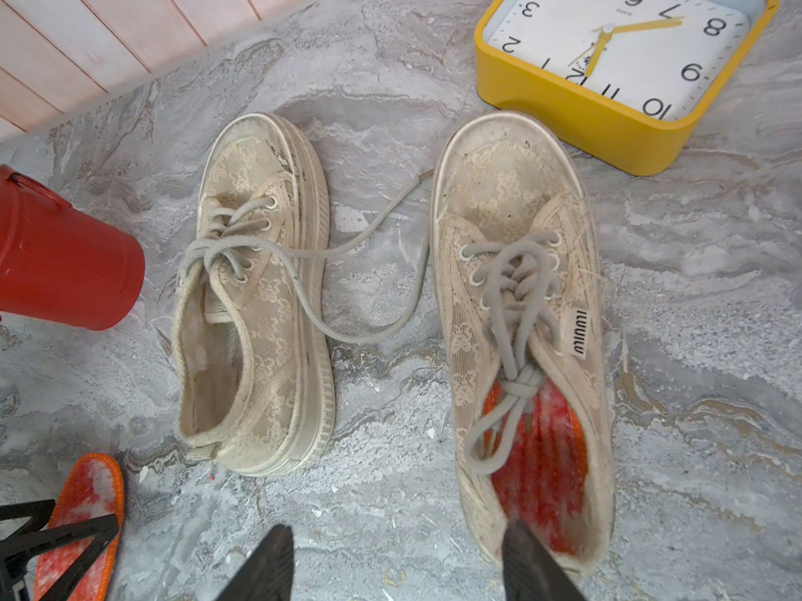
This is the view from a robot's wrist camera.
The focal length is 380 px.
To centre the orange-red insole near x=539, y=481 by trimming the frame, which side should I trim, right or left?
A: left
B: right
A
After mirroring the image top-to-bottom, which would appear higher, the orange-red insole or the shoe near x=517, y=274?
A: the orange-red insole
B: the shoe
A
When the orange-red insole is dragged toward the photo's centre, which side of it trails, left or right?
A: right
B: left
A
